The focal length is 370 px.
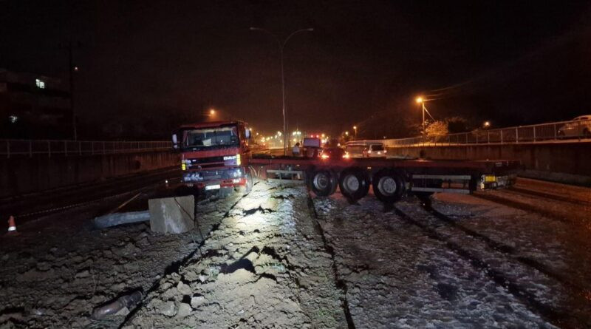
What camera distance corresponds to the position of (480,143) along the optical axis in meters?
27.1

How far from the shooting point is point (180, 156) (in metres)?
13.0

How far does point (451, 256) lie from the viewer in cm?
637

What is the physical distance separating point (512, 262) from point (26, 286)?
7.89 m

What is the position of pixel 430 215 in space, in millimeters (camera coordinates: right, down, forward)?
(3481, 1316, 9578)

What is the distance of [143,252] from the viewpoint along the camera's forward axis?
7.38m

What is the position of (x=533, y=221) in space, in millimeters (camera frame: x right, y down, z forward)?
(5457, 1307, 8523)

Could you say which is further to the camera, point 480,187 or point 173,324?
point 480,187

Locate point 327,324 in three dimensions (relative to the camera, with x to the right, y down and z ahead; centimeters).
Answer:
(38, 188, 435)

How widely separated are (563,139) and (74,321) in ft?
73.4

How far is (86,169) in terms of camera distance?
23.9 metres

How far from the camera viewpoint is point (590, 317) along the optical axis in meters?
4.28

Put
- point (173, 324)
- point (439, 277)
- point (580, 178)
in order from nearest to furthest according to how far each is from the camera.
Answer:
point (173, 324) < point (439, 277) < point (580, 178)

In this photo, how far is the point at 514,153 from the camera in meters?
21.2

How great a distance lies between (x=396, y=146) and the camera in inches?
1937

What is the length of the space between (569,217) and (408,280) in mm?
5913

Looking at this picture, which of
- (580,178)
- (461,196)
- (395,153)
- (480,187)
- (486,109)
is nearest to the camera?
(480,187)

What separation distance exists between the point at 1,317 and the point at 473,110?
280ft

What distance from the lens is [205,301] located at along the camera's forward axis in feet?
16.6

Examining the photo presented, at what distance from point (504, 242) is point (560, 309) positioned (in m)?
2.73

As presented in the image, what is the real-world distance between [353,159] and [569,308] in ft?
26.2

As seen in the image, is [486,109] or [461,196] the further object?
[486,109]

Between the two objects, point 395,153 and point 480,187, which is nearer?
point 480,187
